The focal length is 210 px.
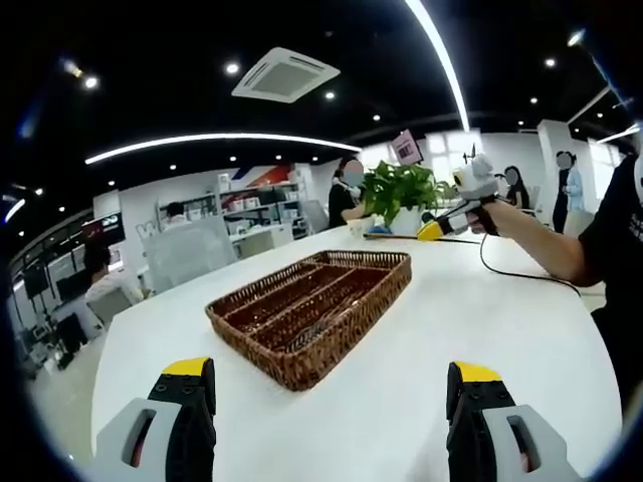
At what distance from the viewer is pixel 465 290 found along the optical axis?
0.316m

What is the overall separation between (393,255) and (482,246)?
1.042 ft

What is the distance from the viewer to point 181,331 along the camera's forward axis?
1.104ft

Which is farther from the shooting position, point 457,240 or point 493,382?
point 457,240

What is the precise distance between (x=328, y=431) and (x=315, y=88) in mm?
3400

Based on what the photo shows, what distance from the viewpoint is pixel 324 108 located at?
9.896ft

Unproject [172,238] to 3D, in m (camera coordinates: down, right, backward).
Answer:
(-0.091, -0.748, -0.779)

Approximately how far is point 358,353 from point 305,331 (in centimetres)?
8.8

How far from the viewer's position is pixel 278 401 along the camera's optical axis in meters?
0.174

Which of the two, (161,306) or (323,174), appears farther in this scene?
(323,174)

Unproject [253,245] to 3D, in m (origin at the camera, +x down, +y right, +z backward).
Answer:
(-0.176, -1.111, -2.841)

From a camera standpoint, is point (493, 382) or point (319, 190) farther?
point (319, 190)

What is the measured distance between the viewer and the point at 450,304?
0.948ft

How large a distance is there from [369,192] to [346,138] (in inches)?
177.35

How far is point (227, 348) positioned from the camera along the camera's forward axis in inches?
10.82

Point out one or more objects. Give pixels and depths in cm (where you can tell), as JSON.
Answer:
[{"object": "dark cable", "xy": [519, 275]}, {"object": "brown wicker basket", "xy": [299, 369], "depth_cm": 18.3}, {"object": "thin utensil", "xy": [387, 236]}, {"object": "potted plant", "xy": [399, 191], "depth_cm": 71.3}, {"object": "white table", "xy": [402, 402], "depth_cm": 15.0}]

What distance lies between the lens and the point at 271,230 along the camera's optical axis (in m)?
2.814

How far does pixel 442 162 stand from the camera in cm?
392.6
